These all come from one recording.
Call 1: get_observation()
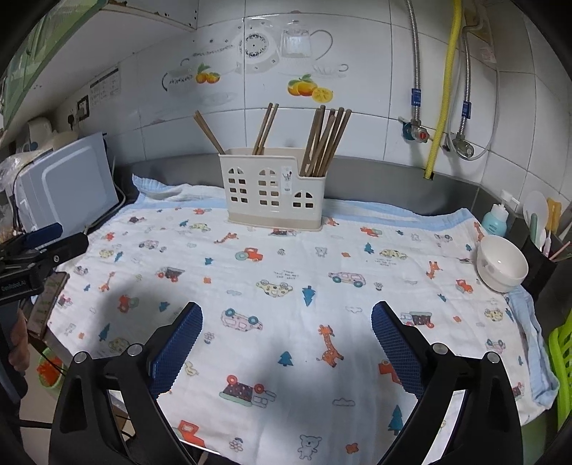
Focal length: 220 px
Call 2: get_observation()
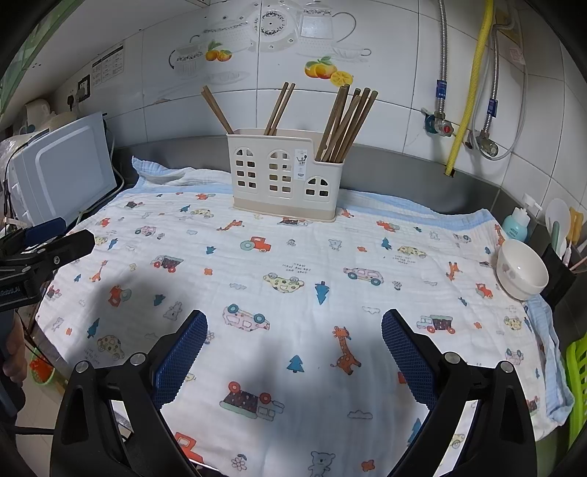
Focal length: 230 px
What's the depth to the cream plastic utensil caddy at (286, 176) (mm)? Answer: 349
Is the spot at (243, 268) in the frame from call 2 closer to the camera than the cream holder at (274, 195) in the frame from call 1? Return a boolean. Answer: True
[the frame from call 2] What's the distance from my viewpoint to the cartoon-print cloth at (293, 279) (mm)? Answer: 282
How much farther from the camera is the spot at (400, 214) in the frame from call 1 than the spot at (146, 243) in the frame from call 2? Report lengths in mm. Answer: 157
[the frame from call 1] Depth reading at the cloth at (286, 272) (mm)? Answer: 326
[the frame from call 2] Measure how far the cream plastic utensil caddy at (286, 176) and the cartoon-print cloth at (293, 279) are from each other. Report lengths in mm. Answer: 169
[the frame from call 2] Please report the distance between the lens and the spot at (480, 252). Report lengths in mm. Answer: 342
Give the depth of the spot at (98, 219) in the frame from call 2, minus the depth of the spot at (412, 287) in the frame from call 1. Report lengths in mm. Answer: 80
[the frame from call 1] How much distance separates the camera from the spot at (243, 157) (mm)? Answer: 355
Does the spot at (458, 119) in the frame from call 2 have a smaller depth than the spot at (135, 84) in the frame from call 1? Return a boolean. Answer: True
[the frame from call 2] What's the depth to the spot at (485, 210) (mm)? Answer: 355
